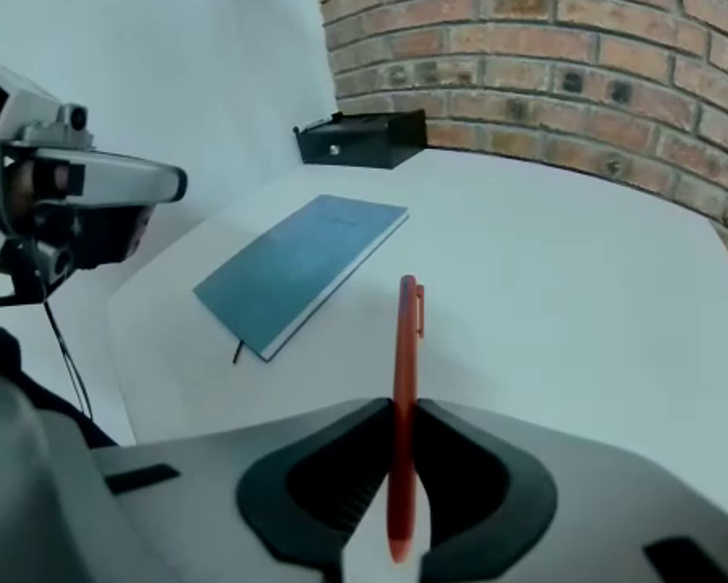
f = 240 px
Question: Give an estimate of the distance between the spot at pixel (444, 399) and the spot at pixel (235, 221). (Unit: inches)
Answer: 16.1 inches.

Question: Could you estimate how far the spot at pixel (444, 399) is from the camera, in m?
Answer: 0.138 metres.

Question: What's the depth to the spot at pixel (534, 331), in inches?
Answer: 5.8 inches.

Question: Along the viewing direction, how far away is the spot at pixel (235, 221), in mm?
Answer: 390 millimetres.

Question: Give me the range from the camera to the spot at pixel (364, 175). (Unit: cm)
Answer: 40.0 centimetres.

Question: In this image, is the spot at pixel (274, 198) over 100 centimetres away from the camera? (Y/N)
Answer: N.

